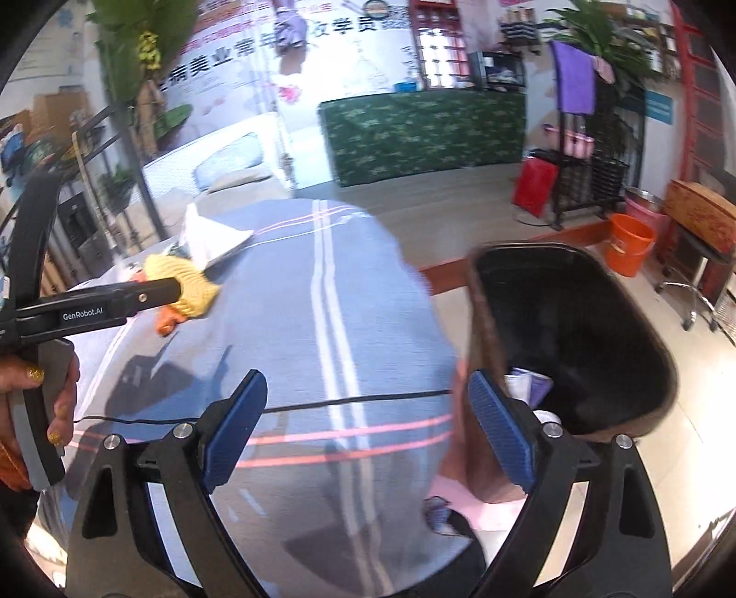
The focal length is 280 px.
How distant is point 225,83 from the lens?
1695 mm

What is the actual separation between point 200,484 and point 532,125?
120.15 inches

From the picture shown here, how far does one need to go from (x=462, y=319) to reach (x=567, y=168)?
989mm

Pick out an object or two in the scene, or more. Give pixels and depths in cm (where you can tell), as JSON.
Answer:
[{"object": "dark bin", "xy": [570, 331], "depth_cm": 35.6}, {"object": "black cable", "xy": [322, 404]}, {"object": "green-covered counter", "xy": [423, 132], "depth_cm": 199.8}, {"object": "stool", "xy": [701, 244]}, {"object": "orange bucket", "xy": [628, 251]}]

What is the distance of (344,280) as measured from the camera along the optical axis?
0.847 ft

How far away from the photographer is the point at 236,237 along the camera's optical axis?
1.216ft

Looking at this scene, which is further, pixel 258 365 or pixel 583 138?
pixel 583 138

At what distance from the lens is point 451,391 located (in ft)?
0.66

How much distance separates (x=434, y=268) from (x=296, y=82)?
2108mm

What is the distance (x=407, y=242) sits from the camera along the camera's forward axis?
132.6 cm

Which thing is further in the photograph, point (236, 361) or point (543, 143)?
point (543, 143)

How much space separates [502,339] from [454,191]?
62.48 inches

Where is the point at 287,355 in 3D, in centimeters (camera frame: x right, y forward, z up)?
(-5.8, 19.0, -4.0)

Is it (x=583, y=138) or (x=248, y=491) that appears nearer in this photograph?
(x=248, y=491)

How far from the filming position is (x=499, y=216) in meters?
1.41

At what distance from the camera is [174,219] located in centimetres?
132.3

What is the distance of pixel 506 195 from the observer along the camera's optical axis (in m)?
1.64

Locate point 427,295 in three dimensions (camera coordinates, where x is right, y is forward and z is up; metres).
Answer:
(0.048, 0.237, 0.003)
